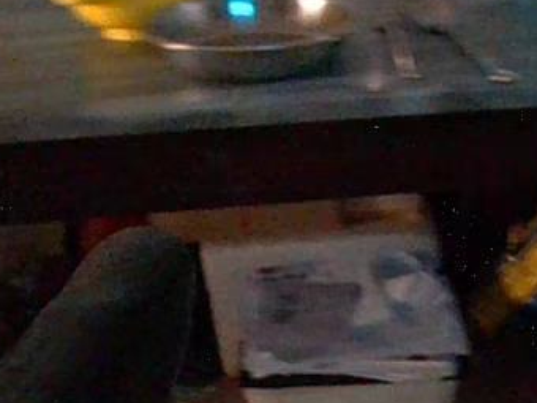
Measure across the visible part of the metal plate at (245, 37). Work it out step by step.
Physical span ≈ 14.0 cm
Endpoints: (149, 37), (341, 37)
Apparent span = 341 - 149 = 192 px
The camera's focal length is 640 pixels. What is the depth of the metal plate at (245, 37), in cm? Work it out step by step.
Depth = focal length * physical span / apparent span = 640 * 14.0 / 192 = 46.7 cm
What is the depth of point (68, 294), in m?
0.077
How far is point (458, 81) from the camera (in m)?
0.438
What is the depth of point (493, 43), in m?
0.506
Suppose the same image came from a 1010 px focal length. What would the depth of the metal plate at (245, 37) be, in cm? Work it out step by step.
Depth = focal length * physical span / apparent span = 1010 * 14.0 / 192 = 73.6 cm
